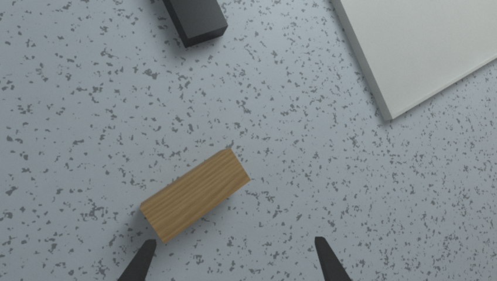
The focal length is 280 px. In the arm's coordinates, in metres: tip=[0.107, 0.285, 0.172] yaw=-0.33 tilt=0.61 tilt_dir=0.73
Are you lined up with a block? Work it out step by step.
Block: at (194, 194)
Spot straight below the gripper: (201, 212)
Gap right in the picture ≈ -0.006 m
Gap up in the picture ≈ 0.014 m
Picture right, in the arm's axes = (cos(yaw), sin(yaw)) = (cos(-0.33), sin(-0.33)) = (0.946, -0.324)
Picture up, in the arm's axes = (-sin(yaw), cos(yaw)) = (0.324, 0.946)
Move = gap right × picture right + gap up × picture up = -0.006 × (0.946, -0.324) + 0.014 × (0.324, 0.946) = (-0.001, 0.015) m
New position = tip + move = (0.107, 0.285) + (-0.001, 0.015) = (0.106, 0.300) m
Length of the move = √((-0.001)² + 0.015²) = 0.015 m
Lined up (within 0.02 m)? 0.015 < 0.02, so yes
